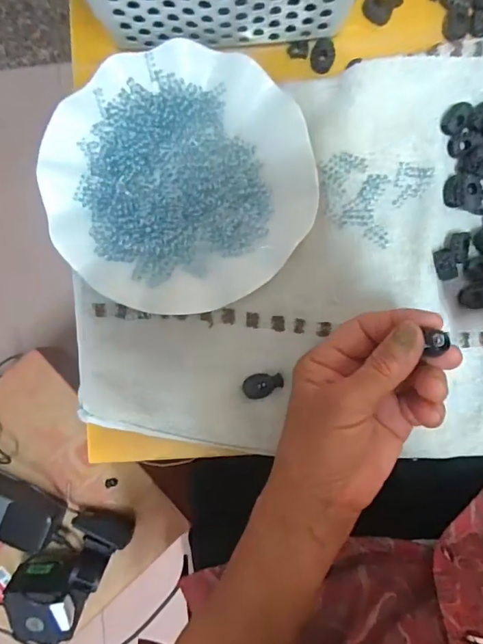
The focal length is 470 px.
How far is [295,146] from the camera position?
321 mm

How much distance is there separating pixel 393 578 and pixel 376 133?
0.312 meters

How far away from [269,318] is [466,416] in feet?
0.503

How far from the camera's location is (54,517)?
58.9 cm

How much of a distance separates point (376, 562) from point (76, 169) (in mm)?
353

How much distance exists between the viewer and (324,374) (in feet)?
0.897

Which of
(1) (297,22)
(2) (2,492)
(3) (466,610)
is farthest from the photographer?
(2) (2,492)

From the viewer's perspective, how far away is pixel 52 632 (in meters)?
0.544

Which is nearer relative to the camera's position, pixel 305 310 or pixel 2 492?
pixel 305 310

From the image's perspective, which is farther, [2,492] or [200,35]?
[2,492]

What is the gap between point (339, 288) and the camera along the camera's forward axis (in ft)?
1.092

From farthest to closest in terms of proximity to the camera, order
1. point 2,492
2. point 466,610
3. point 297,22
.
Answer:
1. point 2,492
2. point 297,22
3. point 466,610

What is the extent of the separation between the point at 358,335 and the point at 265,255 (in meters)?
0.086

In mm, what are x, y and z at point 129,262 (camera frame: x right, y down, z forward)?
(-77, -41, 321)

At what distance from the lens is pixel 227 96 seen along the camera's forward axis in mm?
328

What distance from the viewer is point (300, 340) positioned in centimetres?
33.2

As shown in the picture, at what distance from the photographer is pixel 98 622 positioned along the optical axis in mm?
814

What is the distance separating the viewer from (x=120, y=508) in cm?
60.0

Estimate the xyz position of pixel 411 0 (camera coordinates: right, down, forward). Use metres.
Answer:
(0.125, -0.237, 0.343)

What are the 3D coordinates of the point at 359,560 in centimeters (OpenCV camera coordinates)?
(8.8, 17.8, 34.8)

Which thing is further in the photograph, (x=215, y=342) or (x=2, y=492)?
(x=2, y=492)

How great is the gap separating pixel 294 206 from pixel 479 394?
7.19 inches

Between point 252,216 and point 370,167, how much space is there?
0.093 m
